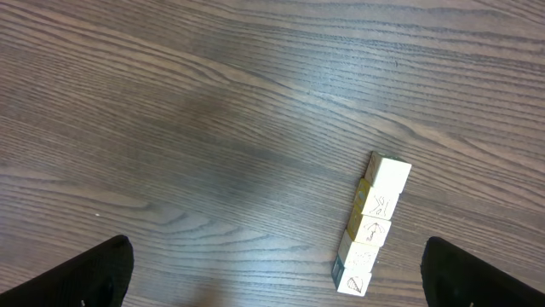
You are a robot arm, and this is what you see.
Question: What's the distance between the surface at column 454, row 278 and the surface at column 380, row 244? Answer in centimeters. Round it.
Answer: 22 cm

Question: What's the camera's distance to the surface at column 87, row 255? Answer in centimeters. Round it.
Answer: 7 cm

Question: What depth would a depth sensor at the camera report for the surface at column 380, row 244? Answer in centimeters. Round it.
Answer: 28 cm

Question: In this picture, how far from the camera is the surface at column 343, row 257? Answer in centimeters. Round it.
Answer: 29 cm

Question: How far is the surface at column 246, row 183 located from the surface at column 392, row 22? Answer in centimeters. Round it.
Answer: 21 cm

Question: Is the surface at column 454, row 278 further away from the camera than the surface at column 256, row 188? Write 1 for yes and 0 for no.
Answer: 0

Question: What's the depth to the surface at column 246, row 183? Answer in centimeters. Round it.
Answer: 30 cm

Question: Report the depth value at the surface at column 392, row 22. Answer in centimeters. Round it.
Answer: 26 cm

